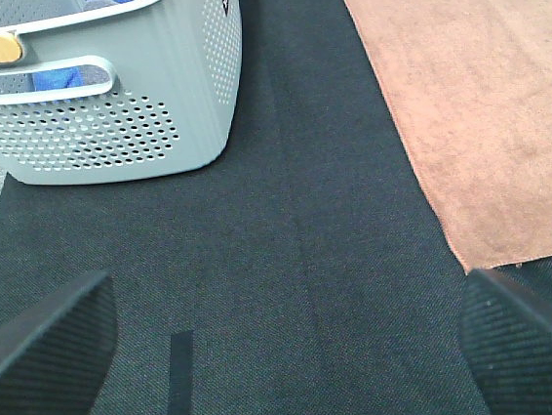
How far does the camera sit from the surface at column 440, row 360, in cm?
Approx. 33.6 cm.
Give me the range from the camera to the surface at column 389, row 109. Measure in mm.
Approx. 488 mm.
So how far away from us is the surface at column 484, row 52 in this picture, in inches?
Approx. 20.7 in.
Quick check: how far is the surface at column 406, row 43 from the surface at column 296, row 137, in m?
Approx. 0.192 m.
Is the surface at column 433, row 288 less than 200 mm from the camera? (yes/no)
No.
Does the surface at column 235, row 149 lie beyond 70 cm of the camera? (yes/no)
No.
